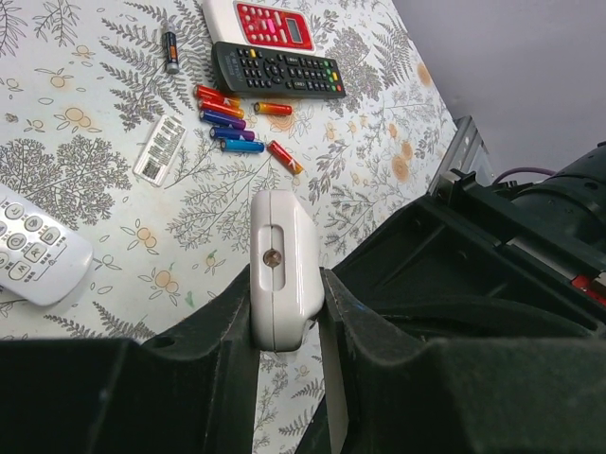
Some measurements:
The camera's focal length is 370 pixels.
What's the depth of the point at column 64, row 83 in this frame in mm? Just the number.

257

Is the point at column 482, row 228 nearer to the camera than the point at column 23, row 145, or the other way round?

point at column 482, row 228

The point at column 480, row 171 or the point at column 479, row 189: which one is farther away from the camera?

point at column 480, row 171

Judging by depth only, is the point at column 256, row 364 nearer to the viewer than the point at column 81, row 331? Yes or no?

Yes.

